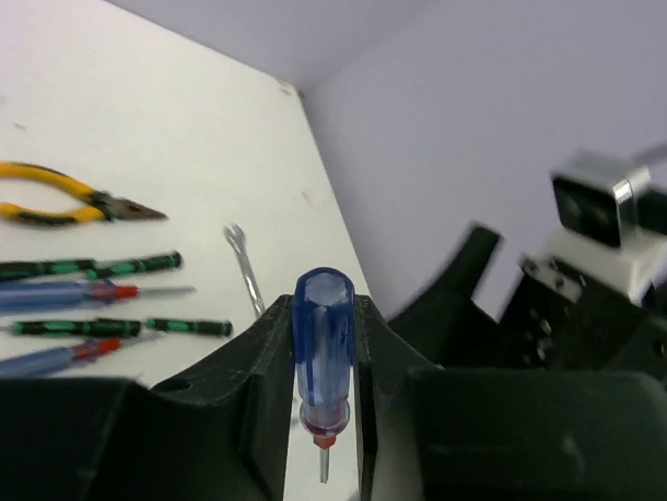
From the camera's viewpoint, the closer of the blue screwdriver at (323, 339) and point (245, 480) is point (245, 480).
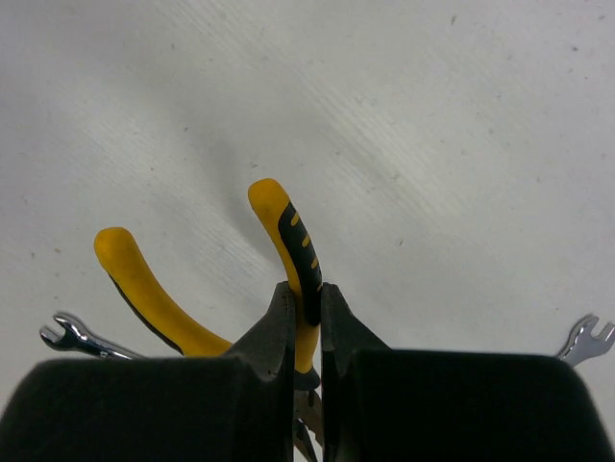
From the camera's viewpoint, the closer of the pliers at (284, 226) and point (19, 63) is the pliers at (284, 226).
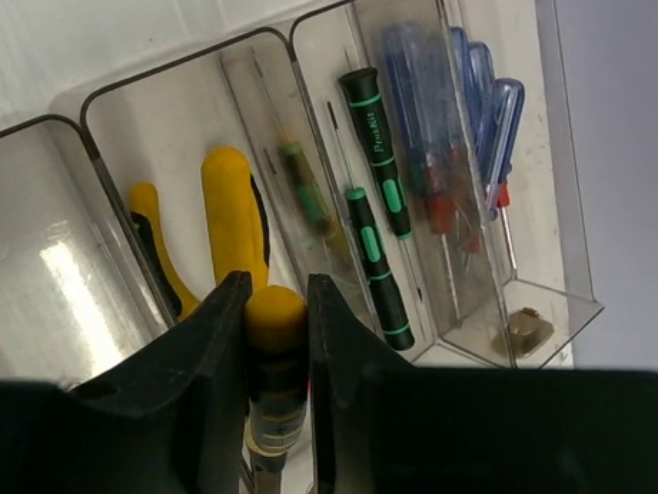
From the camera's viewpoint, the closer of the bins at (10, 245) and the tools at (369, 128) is the bins.
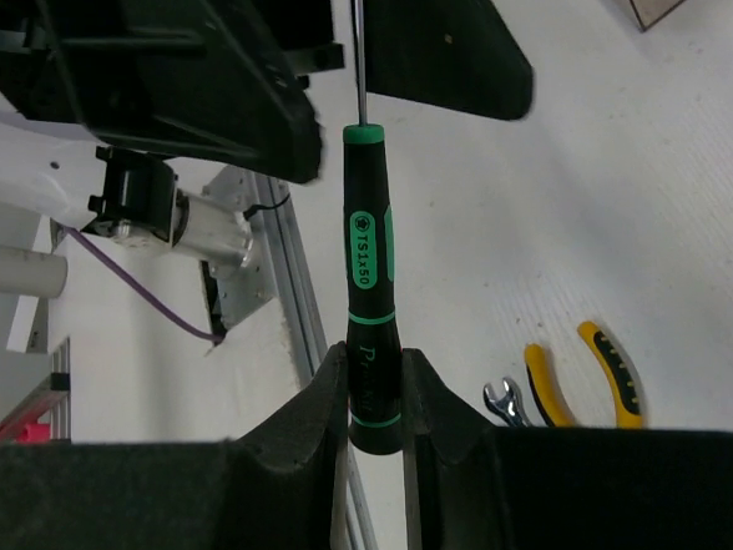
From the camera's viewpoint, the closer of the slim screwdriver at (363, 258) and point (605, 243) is the slim screwdriver at (363, 258).
